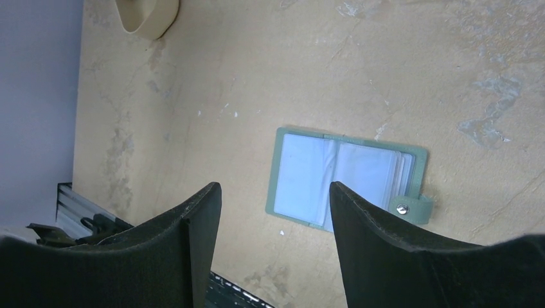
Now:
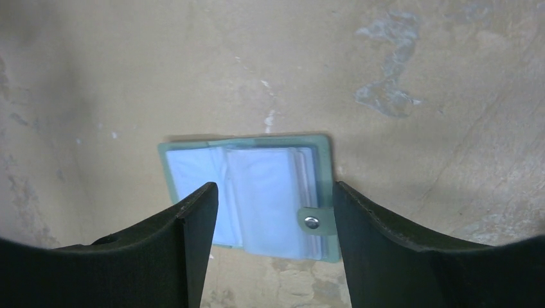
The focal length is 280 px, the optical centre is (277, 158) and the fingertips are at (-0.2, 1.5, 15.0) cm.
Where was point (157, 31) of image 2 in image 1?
[310, 48]
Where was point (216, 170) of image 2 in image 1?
[323, 157]
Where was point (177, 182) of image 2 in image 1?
[283, 160]
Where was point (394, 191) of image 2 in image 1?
[471, 204]
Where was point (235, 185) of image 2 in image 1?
[336, 172]
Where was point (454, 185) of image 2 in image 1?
[523, 208]
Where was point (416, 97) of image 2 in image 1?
[507, 137]
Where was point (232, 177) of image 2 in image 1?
[335, 165]
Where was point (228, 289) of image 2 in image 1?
[286, 266]
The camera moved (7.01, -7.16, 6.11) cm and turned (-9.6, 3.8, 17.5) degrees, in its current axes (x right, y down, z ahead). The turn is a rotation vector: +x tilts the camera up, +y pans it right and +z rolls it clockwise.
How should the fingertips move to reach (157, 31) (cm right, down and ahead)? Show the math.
In image 1: (310, 48)
Lens distortion: small
With the camera's turn undone = (310, 48) rotated by (9.6, -3.8, -17.5) degrees = (249, -12)
Shift in x = 249 - 157 = 92 px
Pixels from centre = 249 - 277 = -28 px
Depth = (focal length * move right - pixels from centre * move ahead) / shift = (280 * 7.01 - (-28) * 6.11) / 92 = (1962.8 - (-171.08)) / 92 = 2133.88 / 92 = 23.2 cm
Right of the camera ~ -10.1 cm
Down from the camera ~ -10.7 cm
Offset = (right, down, depth) - fingertips = (-10.1, -10.7, 23.2) - (-0.2, 1.5, 15.0) = (-9.9, -12.2, 8.2) cm
If I closed now, would that point be between the fingertips? no
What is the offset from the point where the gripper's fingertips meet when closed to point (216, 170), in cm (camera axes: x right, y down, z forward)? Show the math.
In image 1: (323, 157)
Lens distortion: small
With the camera's turn undone = (323, 157) rotated by (9.6, -3.8, -17.5) degrees = (295, 99)
Shift in x = 295 - 216 = 79 px
Pixels from centre = 295 - 277 = 18 px
Depth = (focal length * move right - pixels from centre * move ahead) / shift = (280 * 7.01 - 18 * 6.11) / 79 = (1962.8 - 109.98) / 79 = 1852.82 / 79 = 23.5 cm
Right of the camera = (x - centre x) * depth / focal length = (216 - 277) * 23.5 / 280 = -5.1 cm
Down from the camera = (y - centre y) * depth / focal length = (170 - 158) * 23.5 / 280 = 1.0 cm
Offset = (right, down, depth) - fingertips = (-5.1, 1.0, 23.5) - (-0.2, 1.5, 15.0) = (-4.9, -0.5, 8.5) cm
If I closed now, would that point be between the fingertips? no
